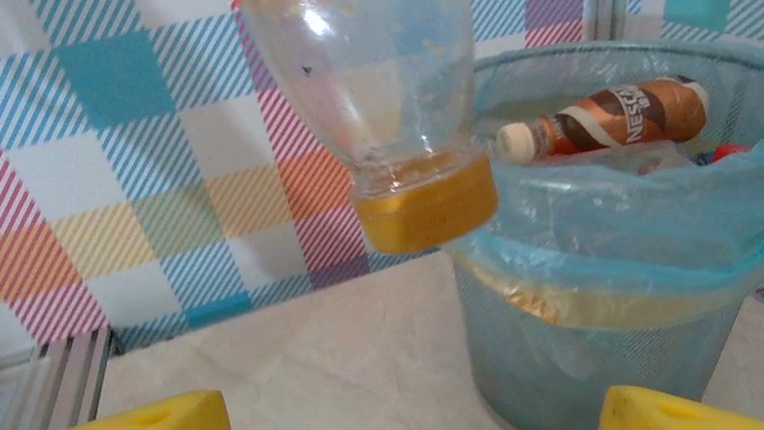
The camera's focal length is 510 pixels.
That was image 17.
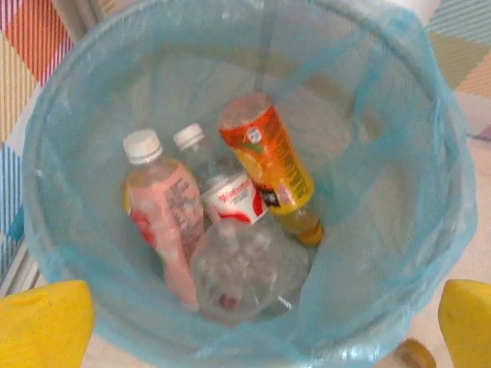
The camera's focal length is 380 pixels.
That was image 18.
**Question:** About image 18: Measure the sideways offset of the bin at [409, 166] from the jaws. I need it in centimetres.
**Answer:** right 10.5

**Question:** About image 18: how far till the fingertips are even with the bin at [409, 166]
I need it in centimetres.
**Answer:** 17.4

